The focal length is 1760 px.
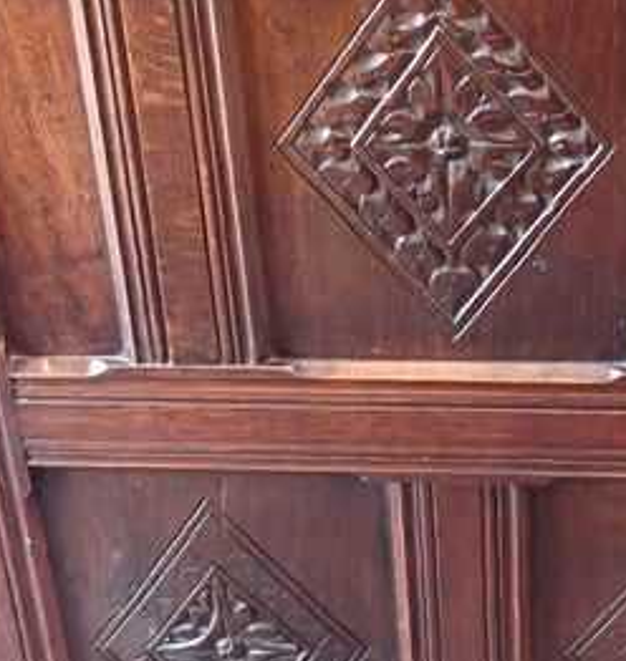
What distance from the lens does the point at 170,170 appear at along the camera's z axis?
1054 mm

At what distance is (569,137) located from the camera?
1.02 m

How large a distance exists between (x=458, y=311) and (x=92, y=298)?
0.23 metres

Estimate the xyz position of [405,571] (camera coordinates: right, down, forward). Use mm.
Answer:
(63, 163, 1203)

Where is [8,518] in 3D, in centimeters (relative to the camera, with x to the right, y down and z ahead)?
(-20, 12, 121)

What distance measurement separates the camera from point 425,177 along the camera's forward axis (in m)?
1.04

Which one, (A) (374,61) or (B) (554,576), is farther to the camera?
(B) (554,576)

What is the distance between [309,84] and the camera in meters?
1.02

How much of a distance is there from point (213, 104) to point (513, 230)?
7.6 inches

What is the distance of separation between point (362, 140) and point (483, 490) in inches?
10.4

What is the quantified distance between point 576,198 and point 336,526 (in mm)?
301

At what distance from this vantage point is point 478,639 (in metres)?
1.22

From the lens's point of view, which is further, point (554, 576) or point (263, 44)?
point (554, 576)

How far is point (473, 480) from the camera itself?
1.15 meters

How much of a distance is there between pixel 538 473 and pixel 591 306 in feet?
0.41

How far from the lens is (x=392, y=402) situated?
3.68 feet

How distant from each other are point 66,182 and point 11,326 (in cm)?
12

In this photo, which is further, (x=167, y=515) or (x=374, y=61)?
(x=167, y=515)

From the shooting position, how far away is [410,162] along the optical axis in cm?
103

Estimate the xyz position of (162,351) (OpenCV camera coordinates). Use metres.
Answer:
(-0.09, 0.01, 1.13)

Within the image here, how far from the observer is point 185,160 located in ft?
3.44
